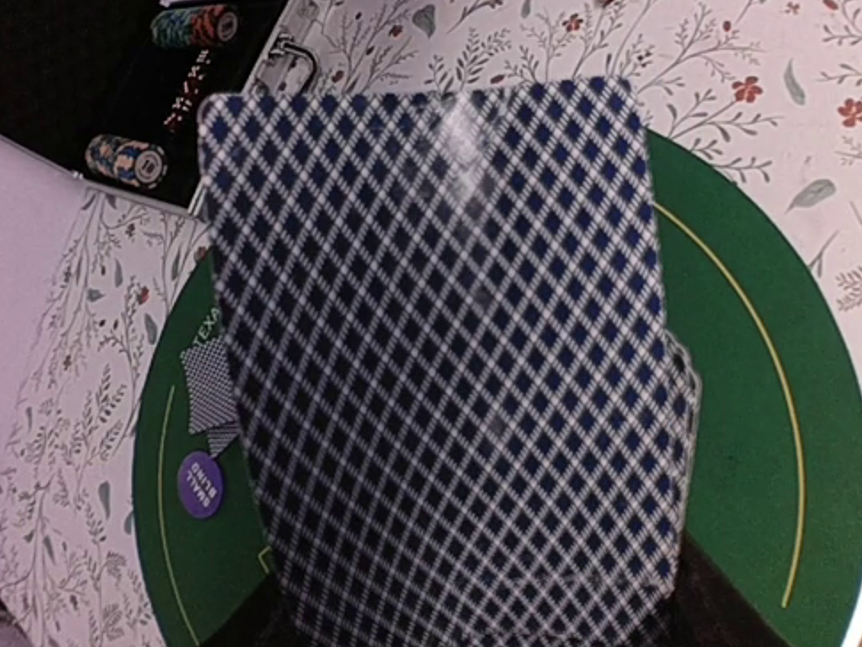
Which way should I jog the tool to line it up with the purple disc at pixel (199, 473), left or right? Left
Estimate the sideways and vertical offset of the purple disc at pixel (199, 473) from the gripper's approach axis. Left by 0.201 m, down by 0.205 m
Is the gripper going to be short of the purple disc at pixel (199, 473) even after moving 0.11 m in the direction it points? Yes
